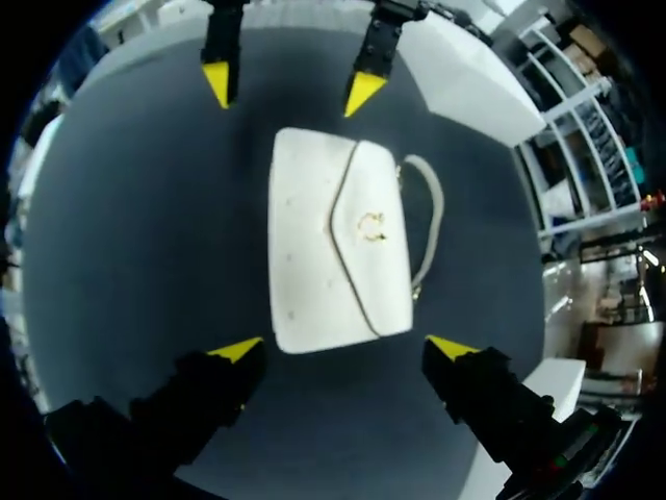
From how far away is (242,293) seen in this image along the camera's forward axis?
205mm

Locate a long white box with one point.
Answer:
[468,72]

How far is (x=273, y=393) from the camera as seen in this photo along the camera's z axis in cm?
19.7

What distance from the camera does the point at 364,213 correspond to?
195 mm

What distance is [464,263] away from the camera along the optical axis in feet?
0.97

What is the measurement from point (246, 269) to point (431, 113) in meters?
0.41

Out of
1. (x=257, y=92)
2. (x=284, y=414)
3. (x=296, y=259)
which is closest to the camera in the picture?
(x=296, y=259)

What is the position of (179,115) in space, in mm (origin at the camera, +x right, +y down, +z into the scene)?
(-236, -206, 199)

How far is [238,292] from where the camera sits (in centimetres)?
20.4

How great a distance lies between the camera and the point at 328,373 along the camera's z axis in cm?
21.8

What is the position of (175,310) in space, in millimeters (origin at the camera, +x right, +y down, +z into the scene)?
(-177, 55, 179)

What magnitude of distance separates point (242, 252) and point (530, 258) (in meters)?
0.55

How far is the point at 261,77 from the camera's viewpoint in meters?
0.24

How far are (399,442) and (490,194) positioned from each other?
452 millimetres

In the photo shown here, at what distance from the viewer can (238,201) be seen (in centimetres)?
21.5

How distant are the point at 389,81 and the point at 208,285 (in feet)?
1.47

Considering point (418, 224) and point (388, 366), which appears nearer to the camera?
point (388, 366)
